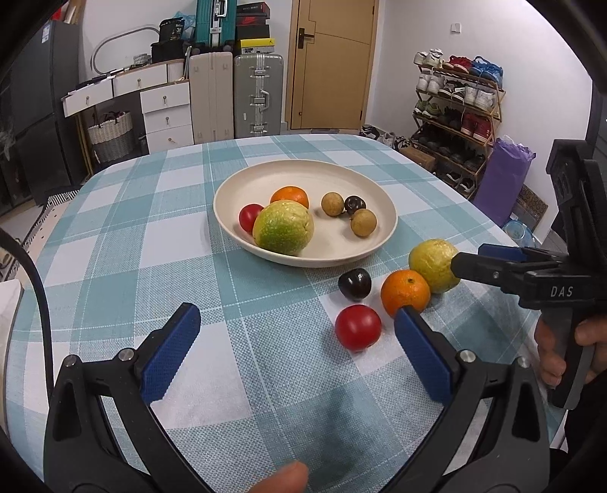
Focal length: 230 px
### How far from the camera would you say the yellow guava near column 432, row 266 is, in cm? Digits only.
19.3

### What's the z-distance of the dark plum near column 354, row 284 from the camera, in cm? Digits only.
20.1

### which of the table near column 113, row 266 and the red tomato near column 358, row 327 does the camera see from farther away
table

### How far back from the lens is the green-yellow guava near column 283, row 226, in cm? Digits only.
21.2

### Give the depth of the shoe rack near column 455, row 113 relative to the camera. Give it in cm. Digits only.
137.7

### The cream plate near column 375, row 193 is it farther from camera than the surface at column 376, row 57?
no

